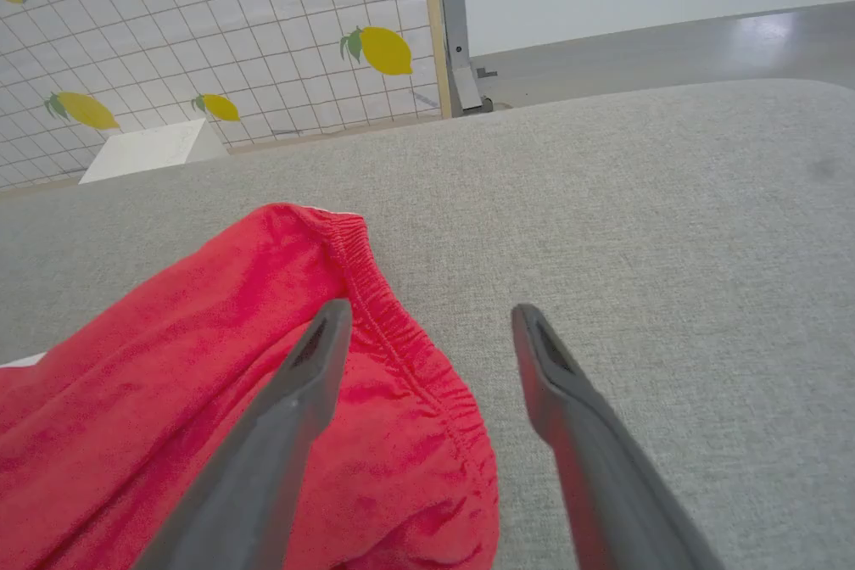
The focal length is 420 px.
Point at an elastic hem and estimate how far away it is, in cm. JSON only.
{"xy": [421, 362], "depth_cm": 16.9}
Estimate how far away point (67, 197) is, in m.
0.339
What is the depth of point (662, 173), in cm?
24.3
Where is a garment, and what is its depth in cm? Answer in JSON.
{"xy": [33, 474], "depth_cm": 16.0}
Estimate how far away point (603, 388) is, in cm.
17.0
